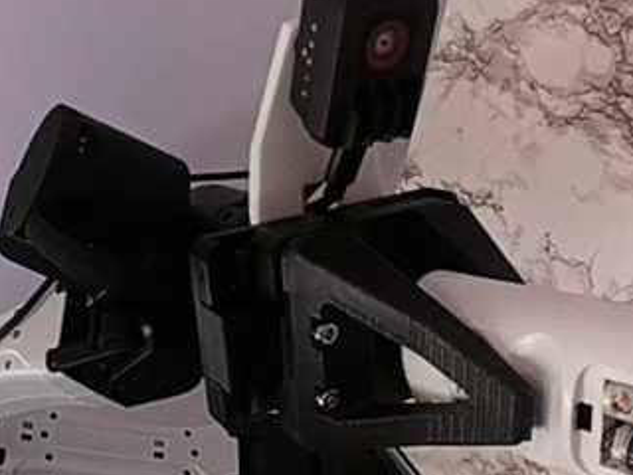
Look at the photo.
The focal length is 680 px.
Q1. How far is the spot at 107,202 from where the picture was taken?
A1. 0.243 metres

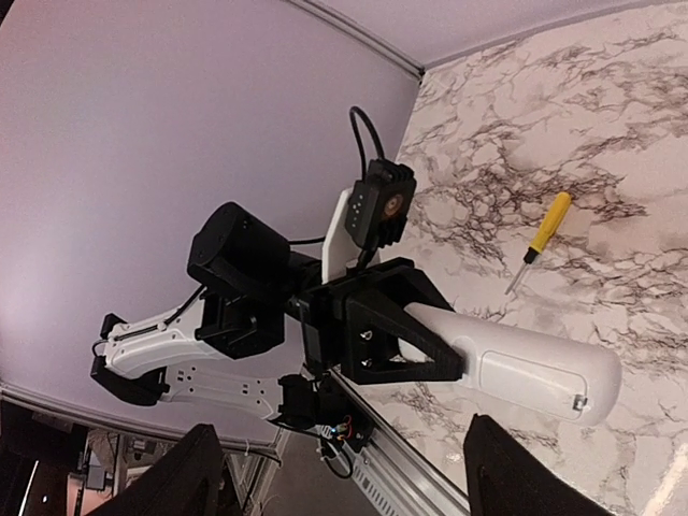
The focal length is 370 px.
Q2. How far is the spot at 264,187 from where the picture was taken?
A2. 0.752 metres

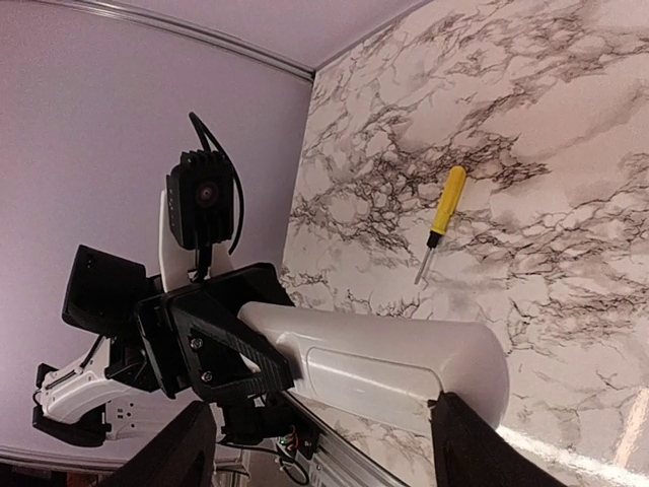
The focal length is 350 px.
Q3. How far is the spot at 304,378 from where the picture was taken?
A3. 0.143 metres

